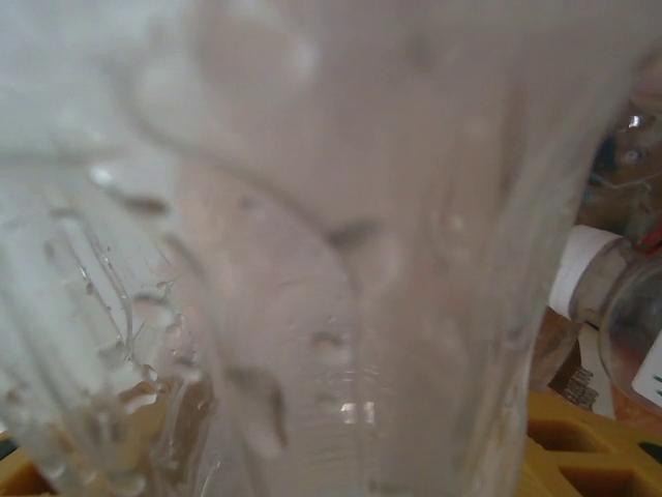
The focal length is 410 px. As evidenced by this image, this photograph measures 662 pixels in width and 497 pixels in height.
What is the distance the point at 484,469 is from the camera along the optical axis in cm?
5.8

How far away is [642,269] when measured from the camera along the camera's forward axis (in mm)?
152

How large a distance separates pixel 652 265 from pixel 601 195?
0.143 ft

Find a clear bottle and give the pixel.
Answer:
(311, 260)

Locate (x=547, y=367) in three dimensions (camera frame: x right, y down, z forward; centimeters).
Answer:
(10.3, 5.7, 19.0)

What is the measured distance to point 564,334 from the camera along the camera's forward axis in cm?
18.9

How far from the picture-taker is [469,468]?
0.057 m

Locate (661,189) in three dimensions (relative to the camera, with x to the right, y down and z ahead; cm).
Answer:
(13.7, -2.3, 16.6)

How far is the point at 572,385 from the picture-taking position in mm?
179

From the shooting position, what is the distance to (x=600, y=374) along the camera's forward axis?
0.174 m

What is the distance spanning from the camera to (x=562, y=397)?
0.181 metres

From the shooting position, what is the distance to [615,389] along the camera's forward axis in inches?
6.65
